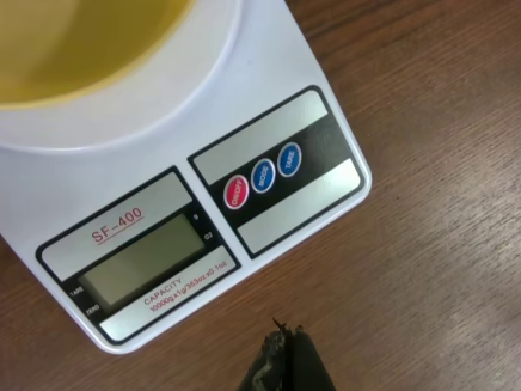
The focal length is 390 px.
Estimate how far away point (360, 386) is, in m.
0.223
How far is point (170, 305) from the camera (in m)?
0.179
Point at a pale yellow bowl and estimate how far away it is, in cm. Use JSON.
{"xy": [10, 54], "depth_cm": 13.3}
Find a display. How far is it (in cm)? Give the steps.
Pixel: (149, 256)
Opposite edges: (93, 293), (193, 228)
Apparent span = sqrt((193 - 93)**2 + (293 - 228)**2) = 119 px
Actual span ~ 5.1 cm
Distance = focal length * actual span / apparent span = 390 * 5.1 / 119 = 16.7 cm
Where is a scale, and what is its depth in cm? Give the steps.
Pixel: (147, 185)
Opposite edges: (4, 238), (307, 44)
Apparent span = sqrt((307 - 4)**2 + (238 - 44)**2) = 360 px
Actual span ~ 15.3 cm
Distance = focal length * actual span / apparent span = 390 * 15.3 / 360 = 16.6 cm
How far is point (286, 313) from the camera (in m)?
0.209
